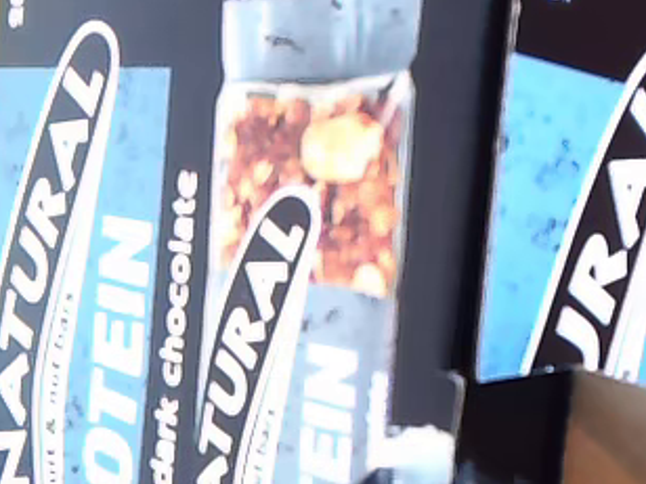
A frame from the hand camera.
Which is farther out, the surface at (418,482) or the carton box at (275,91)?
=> the carton box at (275,91)
